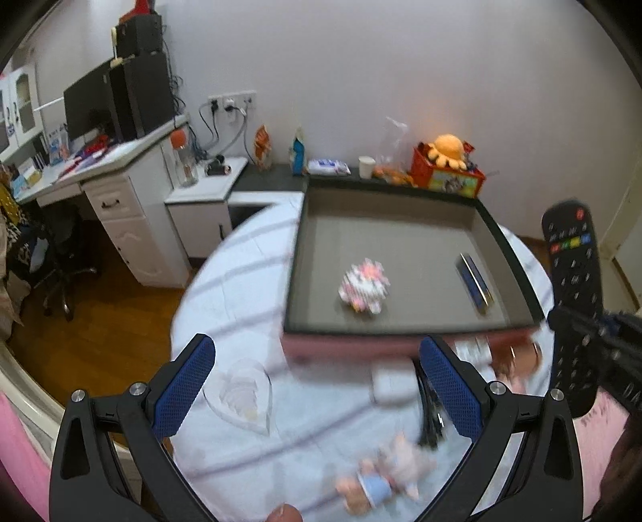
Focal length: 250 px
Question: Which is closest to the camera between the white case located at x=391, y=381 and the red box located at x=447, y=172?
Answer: The white case

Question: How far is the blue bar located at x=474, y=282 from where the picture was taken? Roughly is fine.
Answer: Around 26 cm

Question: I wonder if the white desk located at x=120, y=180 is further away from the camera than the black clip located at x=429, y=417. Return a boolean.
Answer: True

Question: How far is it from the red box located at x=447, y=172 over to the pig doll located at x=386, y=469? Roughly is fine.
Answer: Around 110 cm

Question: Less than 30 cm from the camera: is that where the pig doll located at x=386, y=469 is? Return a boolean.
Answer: True

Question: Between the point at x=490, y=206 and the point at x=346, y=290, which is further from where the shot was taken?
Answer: The point at x=490, y=206

